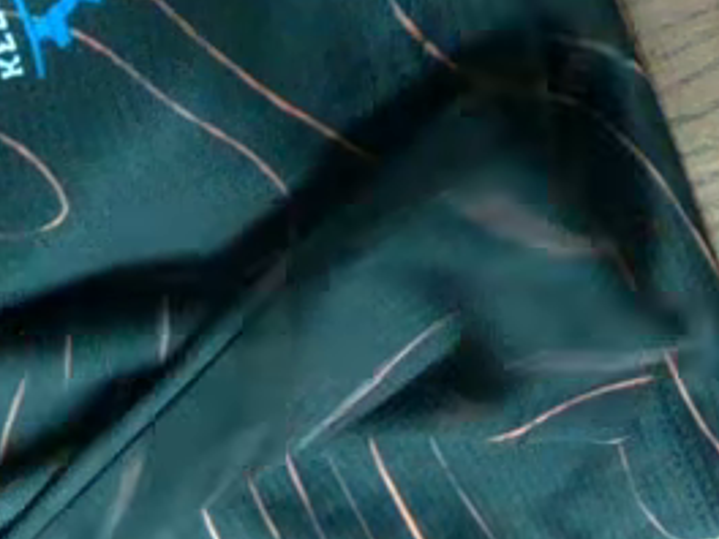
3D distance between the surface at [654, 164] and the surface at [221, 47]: 6.8 cm
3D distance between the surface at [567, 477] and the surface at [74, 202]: 10.3 cm
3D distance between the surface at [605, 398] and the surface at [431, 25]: 7.5 cm
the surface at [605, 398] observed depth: 16.0 cm
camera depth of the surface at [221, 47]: 13.1 cm
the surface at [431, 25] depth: 12.9 cm
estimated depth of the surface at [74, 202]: 14.3 cm
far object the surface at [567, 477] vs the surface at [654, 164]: the surface at [567, 477]
